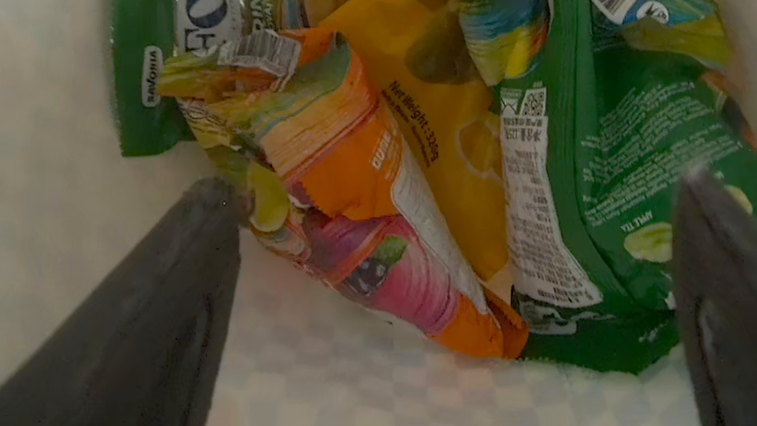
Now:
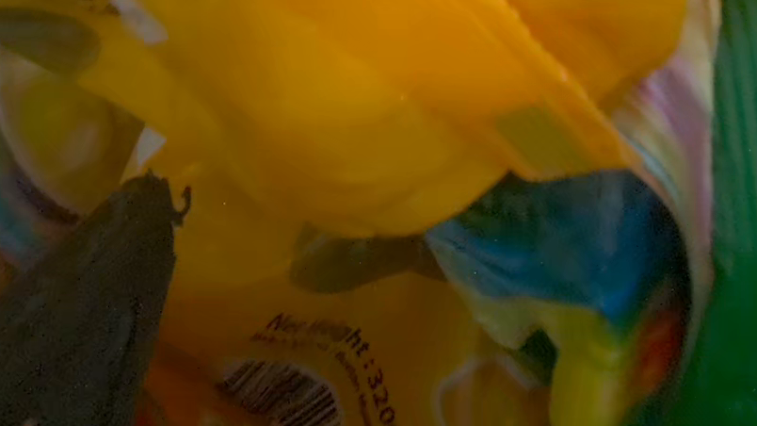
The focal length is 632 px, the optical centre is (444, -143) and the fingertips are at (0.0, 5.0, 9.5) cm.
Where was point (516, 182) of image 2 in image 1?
out of view
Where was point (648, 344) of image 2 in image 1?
[536, 33]
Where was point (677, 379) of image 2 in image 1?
[542, 36]
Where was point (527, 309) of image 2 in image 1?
[497, 39]
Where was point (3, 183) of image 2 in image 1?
[296, 7]
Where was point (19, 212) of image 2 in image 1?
[297, 21]
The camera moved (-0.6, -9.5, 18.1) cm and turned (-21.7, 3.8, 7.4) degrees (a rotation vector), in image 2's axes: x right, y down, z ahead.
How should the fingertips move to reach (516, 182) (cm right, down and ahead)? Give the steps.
Same point in image 1: out of view, so can't triangulate
Depth by eye: about 8.6 cm
Right of the camera: about 1.0 cm
Down from the camera: about 4.2 cm
From the fingertips = (right, down, depth) - fingertips = (1.0, 4.2, 8.6) - (0.0, 5.0, 9.5) = (1.0, -0.8, -0.9) cm
If I closed now, would that point be between the fingertips? maybe
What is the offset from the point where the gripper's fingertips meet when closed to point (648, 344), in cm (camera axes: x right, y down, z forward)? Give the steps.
Same point in image 1: (536, 33)
Lens distortion: small
Corrected for the turn = (536, 33) rotated by (21.7, -3.8, -7.4) degrees = (497, -221)
Shift in y = -221 - 344 = -565 px
Pixels from centre = -221 - (-143) = -78 px
Depth = (focal length * move down - pixels from centre * move ahead) / shift = (632 * (-9.5) - (-78) * 18.1) / (-565) = (-6004 - (-1411.8)) / (-565) = -4592.2 / (-565) = 8.1 cm
Right of the camera: about 2.6 cm
Down from the camera: about 5.9 cm
From the fingertips = (right, down, depth) - fingertips = (2.6, 5.9, 8.1) - (0.0, 5.0, 9.5) = (2.6, 0.9, -1.4) cm
If I closed now, would that point be between the fingertips? maybe
